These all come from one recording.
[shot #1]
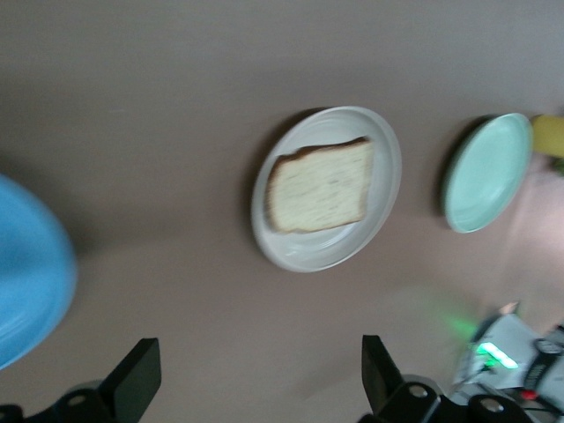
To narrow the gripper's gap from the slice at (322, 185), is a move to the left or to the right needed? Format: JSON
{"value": "right"}
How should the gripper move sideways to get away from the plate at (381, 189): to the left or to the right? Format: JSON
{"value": "left"}
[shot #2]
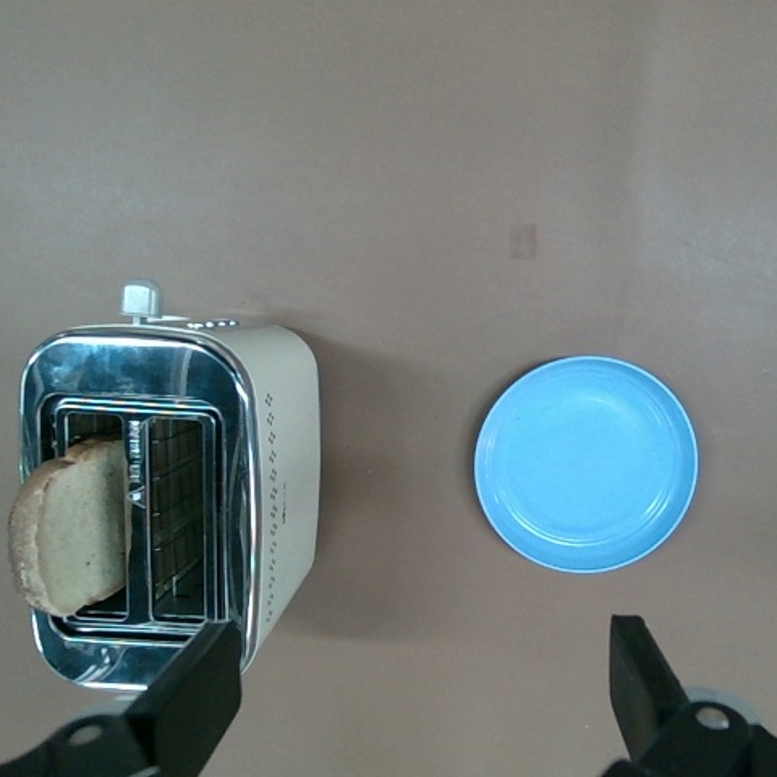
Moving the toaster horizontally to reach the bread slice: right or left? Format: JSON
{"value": "left"}
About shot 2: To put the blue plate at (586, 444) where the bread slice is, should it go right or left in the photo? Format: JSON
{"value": "left"}
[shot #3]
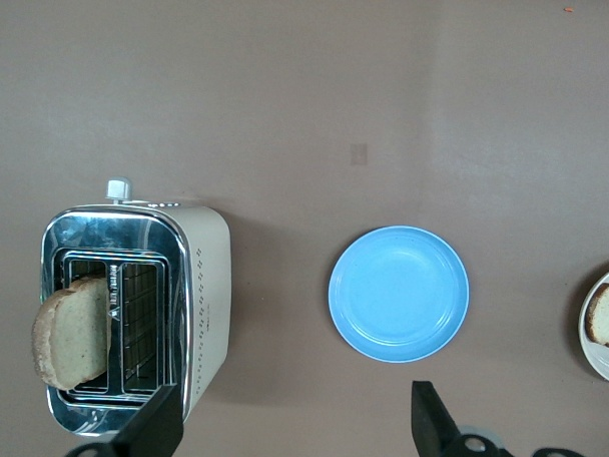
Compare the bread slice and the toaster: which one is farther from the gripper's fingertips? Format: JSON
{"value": "bread slice"}
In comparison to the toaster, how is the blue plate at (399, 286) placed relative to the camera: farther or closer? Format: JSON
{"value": "farther"}
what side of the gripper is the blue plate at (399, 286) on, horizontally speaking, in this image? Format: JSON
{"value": "right"}
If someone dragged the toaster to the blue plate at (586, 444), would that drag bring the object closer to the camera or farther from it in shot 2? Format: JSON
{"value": "farther"}
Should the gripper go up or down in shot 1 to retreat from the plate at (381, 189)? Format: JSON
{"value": "down"}
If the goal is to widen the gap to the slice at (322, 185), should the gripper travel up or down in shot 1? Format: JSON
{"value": "down"}
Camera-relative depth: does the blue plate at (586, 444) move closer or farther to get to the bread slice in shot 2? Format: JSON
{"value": "closer"}
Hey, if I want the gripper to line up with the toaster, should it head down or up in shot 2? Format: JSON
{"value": "up"}
